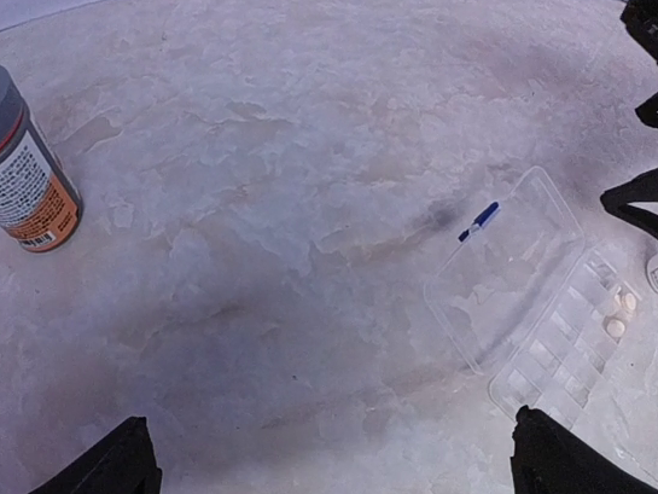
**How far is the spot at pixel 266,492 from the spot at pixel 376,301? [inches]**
4.6 inches

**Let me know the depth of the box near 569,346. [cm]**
23.4 centimeters

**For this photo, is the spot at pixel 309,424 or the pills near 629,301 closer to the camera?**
the spot at pixel 309,424

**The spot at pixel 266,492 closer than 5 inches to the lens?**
no

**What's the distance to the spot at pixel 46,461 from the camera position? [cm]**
17.0 centimeters

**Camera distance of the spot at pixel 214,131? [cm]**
27.6 centimeters

